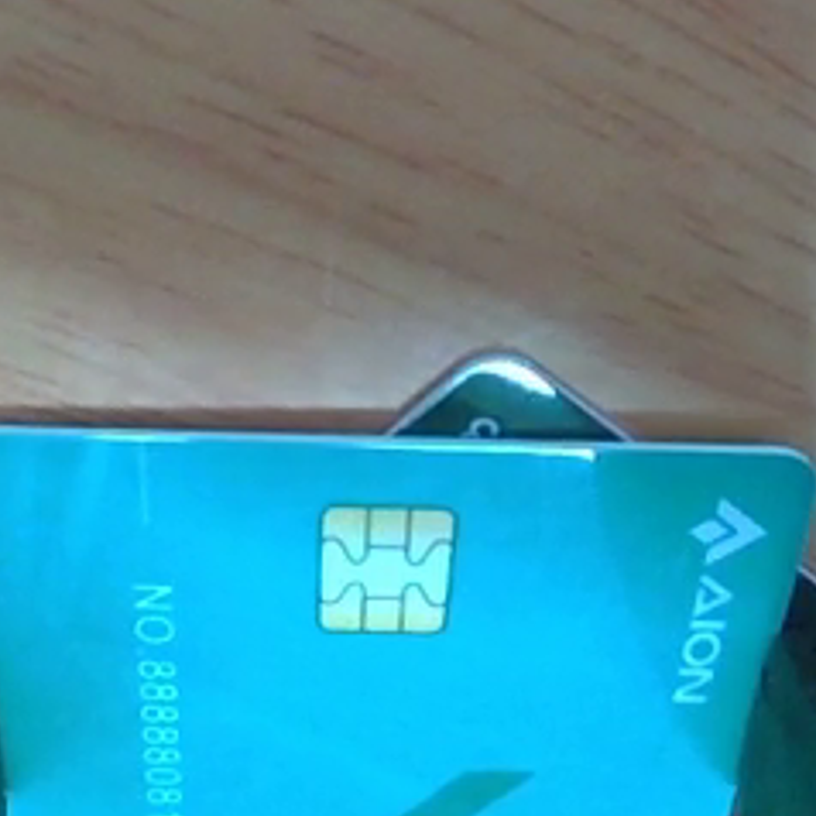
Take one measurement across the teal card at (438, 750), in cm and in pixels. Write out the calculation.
Actual span ≈ 5.2 cm
Edges: (5, 750), (738, 750)
Span in pixels = 738 - 5 = 733 px
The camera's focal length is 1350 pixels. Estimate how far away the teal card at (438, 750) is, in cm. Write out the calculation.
Depth = focal length × actual span / span in pixels = 1350 × 5.2 / 733 = 9.6 cm
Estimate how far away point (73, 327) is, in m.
0.08
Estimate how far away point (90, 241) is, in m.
0.07
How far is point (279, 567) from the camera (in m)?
0.09
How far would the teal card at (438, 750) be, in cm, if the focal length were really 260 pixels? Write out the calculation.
Depth = focal length × actual span / span in pixels = 260 × 5.2 / 733 = 1.8 cm
